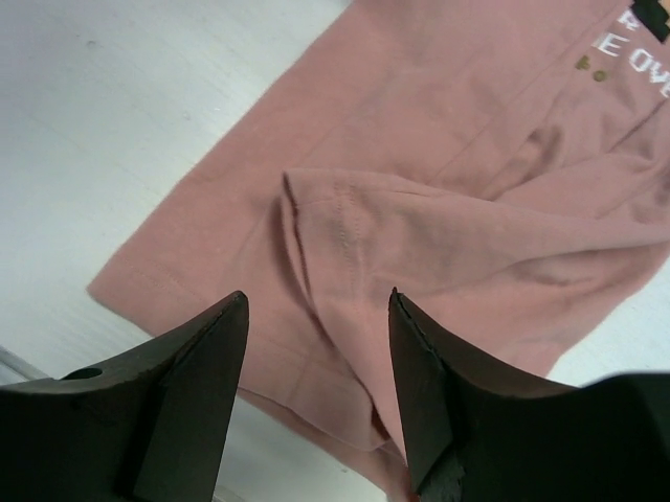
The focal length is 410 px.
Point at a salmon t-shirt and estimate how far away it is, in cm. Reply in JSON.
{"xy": [462, 154], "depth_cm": 22.0}
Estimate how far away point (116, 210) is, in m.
0.190
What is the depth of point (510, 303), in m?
0.216
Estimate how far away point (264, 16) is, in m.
0.213
